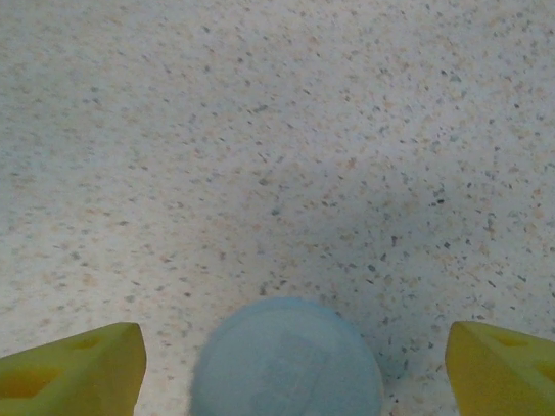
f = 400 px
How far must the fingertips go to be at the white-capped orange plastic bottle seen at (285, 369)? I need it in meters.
The fingertips are 0.012 meters from the white-capped orange plastic bottle seen at (285, 369).

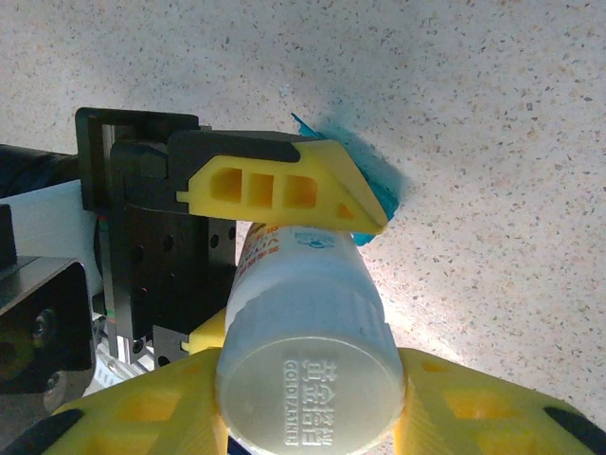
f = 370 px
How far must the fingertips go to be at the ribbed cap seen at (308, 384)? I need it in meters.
The fingertips are 0.018 meters from the ribbed cap seen at (308, 384).

